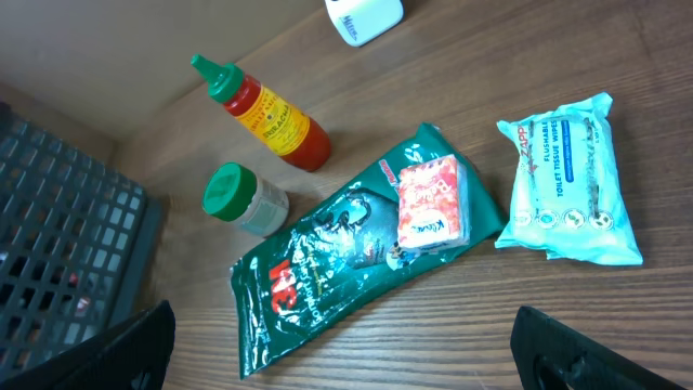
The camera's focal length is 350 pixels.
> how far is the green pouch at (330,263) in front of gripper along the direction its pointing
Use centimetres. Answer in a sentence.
The fingertips would draw level with the green pouch at (330,263) after a forward move of 21.7 centimetres.
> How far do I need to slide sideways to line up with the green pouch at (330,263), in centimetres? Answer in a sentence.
For the fingers to line up with the green pouch at (330,263), the hand should shift 1.3 centimetres left.
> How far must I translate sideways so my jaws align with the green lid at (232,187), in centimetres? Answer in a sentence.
Relative to the jaws, the side-to-side position of the green lid at (232,187) is 12.2 centimetres left.
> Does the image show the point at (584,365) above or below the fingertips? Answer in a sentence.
In the image, the point at (584,365) is below the fingertips.
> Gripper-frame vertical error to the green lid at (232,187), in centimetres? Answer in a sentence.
For the arm to point straight at the green lid at (232,187), its up/down shift in gripper coordinates is 8.1 centimetres down.
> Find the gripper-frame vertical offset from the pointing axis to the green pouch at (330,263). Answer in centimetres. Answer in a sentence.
The up/down offset of the green pouch at (330,263) from the tool axis, in gripper coordinates, is 13.6 centimetres down.
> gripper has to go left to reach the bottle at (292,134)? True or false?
True.
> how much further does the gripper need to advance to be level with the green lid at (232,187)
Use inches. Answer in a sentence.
Depth-wise, along the approach, the green lid at (232,187) lies in front of the fingers by 10.9 inches.
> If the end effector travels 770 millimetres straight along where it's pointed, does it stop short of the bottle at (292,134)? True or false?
False.
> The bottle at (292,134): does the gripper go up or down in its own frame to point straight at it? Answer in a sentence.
In gripper coordinates, pointing straight at the bottle at (292,134) requires the gripper to move down.
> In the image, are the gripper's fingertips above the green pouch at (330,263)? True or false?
False.
